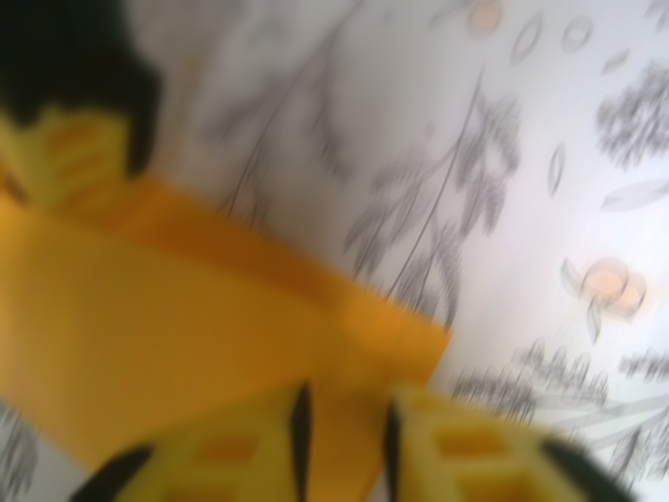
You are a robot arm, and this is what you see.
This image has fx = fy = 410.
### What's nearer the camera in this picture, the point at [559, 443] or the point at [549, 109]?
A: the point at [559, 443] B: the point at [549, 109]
A

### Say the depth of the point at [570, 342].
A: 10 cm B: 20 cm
A

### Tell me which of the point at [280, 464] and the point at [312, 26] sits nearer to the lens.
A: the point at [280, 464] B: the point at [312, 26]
A

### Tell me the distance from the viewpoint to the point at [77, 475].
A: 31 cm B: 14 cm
B

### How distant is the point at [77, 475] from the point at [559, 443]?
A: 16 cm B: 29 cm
A

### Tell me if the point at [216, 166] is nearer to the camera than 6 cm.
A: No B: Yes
A

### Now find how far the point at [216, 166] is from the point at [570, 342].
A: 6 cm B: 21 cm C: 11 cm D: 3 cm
C

